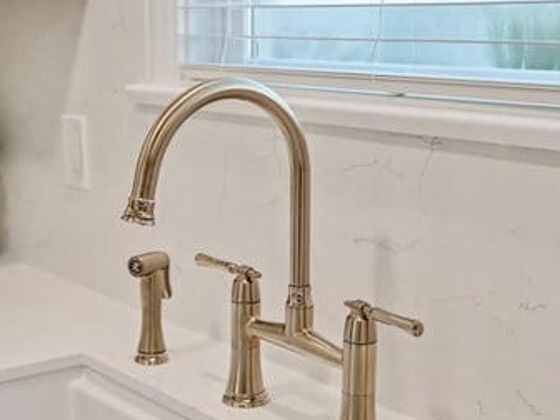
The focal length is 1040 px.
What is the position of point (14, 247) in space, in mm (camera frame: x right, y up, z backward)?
(-500, -71, -1971)

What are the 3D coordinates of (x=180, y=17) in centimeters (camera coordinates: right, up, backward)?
(-14, 27, -148)

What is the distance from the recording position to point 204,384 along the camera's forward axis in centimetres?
130

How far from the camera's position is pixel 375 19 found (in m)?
1.24

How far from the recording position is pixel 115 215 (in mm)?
1663

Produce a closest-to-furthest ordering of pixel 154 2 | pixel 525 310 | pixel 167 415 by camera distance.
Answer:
pixel 525 310 → pixel 167 415 → pixel 154 2

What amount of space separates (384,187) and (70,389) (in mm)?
536

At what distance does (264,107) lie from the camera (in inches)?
43.1

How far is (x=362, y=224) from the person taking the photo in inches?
48.2

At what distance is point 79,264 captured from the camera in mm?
1779

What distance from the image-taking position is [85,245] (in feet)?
5.76

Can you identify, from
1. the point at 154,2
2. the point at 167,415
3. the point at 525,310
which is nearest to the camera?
the point at 525,310

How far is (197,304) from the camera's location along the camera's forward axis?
1509 mm

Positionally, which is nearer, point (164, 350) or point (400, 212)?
point (400, 212)

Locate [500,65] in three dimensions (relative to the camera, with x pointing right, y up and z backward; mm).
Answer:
(238, 155, -1124)

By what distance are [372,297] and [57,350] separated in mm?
475

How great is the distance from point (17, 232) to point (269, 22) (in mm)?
769

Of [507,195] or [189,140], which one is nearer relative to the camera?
[507,195]

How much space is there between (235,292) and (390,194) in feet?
0.72

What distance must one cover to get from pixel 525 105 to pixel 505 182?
0.08 metres

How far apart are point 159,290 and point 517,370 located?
1.64 ft

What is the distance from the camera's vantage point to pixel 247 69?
1385 mm
